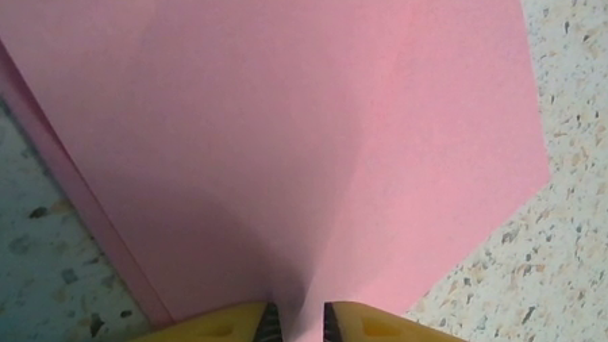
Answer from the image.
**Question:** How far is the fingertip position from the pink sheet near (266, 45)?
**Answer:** Measured at the fingertips, my distance to the pink sheet near (266, 45) is 5 centimetres.

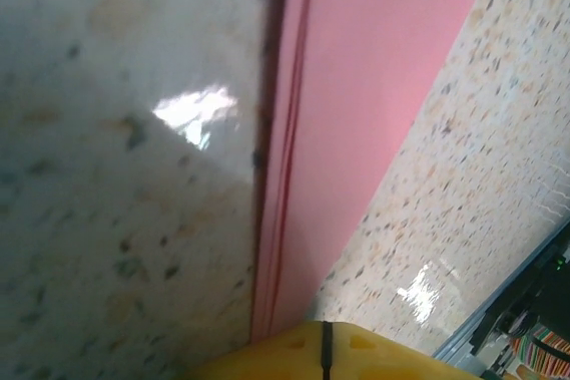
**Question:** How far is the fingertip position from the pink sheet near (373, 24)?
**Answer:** Measured at the fingertips, my distance to the pink sheet near (373, 24) is 7 centimetres.

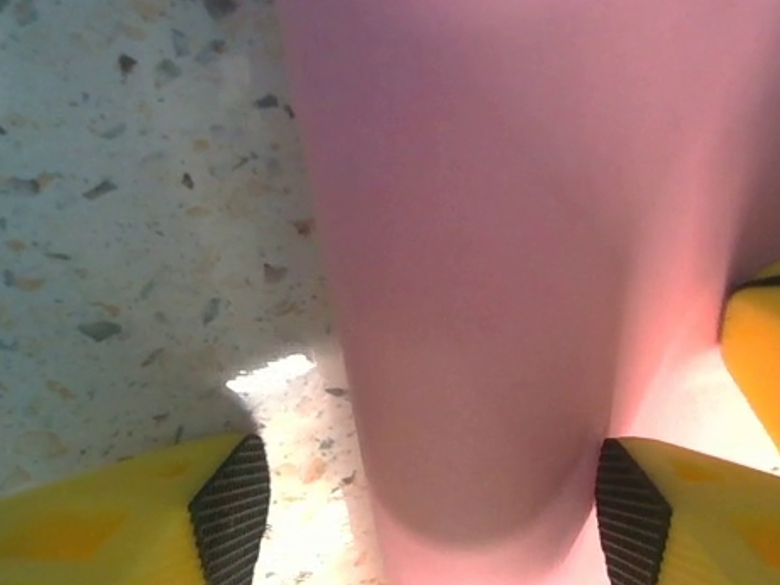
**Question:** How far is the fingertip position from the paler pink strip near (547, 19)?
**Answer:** Measured at the fingertips, my distance to the paler pink strip near (547, 19) is 6 centimetres.

